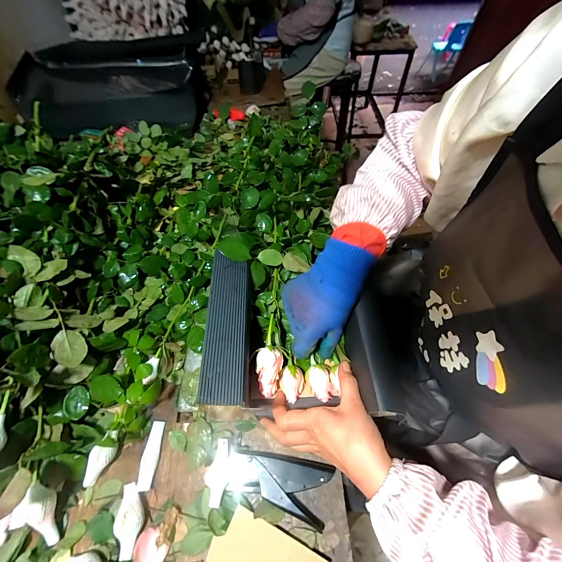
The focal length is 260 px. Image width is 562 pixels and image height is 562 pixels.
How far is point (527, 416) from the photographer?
195mm

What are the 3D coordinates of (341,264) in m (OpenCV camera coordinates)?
(0.074, -0.020, 0.315)

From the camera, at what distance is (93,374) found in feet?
1.39

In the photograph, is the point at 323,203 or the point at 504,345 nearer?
the point at 504,345

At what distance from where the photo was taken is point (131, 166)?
31.01 inches

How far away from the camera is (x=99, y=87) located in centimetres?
111.1

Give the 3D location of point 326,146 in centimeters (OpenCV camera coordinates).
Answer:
(35.3, -104.3, 200.5)

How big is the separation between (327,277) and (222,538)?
0.38 m

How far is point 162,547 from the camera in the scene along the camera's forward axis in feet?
1.14

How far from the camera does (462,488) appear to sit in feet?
0.82

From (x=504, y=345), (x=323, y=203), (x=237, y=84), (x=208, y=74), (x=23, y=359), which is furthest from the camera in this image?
(x=237, y=84)

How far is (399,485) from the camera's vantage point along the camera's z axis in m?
0.25

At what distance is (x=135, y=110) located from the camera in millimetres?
836

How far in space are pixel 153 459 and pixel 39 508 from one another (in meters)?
0.14

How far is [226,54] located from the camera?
4.308 ft

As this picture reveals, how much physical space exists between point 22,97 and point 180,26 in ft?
2.55

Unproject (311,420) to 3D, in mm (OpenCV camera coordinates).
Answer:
(37, 173, 320)

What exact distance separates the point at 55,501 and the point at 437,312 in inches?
22.01

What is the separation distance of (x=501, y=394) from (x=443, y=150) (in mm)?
249

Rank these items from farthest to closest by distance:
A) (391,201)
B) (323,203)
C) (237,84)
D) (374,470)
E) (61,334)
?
(237,84) > (323,203) > (61,334) > (391,201) > (374,470)

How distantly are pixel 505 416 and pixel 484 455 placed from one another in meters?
0.15

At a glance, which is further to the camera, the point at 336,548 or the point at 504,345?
the point at 336,548

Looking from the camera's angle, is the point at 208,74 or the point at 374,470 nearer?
the point at 374,470
